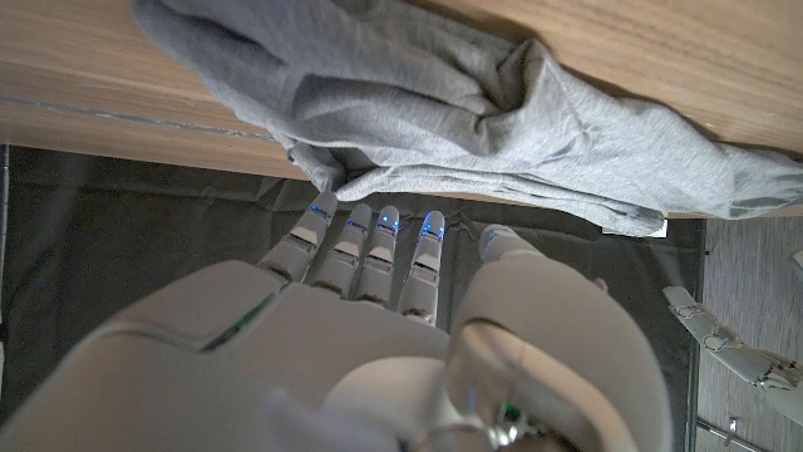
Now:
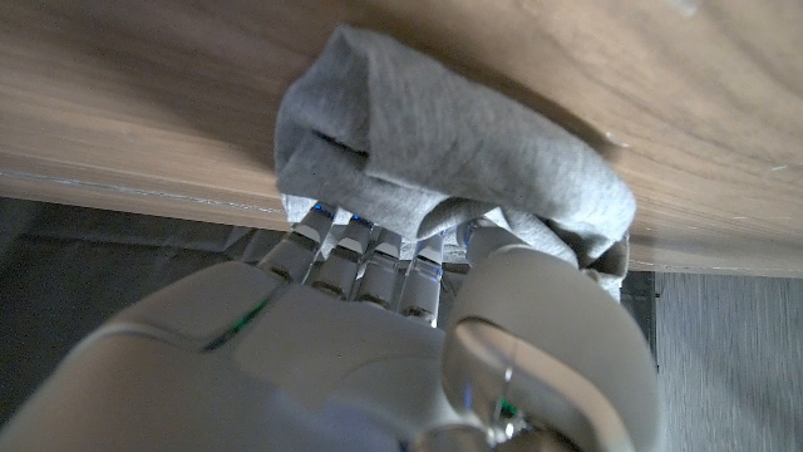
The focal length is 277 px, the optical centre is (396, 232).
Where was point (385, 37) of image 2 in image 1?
out of view
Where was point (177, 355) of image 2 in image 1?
on the gripper
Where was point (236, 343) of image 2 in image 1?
on the gripper
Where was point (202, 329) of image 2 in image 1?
on the gripper
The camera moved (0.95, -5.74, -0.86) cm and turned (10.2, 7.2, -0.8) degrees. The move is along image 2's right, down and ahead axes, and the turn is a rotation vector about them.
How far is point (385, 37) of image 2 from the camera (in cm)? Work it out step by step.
Match in image 1: out of view, so can't triangulate
Estimated depth ≈ 6.0 cm
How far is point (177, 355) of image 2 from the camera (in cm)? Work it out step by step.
Match in image 1: it moves with the camera, so can't triangulate
Estimated depth ≈ 5.3 cm
